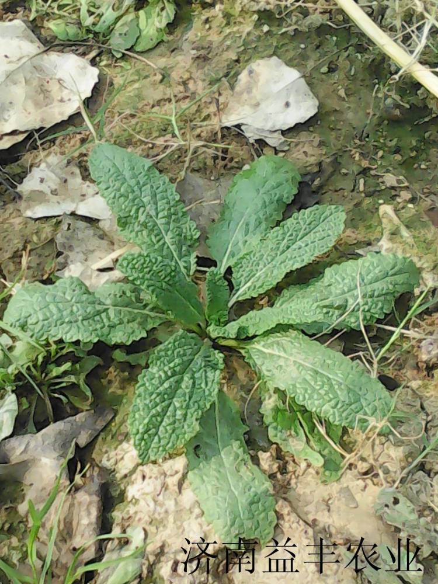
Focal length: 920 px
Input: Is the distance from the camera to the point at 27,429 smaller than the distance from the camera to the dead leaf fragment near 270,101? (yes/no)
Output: Yes.
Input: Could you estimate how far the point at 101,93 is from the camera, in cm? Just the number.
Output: 50
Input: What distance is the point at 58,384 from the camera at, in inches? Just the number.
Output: 17
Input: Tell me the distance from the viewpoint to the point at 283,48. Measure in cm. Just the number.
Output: 51
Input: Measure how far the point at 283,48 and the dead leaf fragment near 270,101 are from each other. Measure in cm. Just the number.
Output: 4
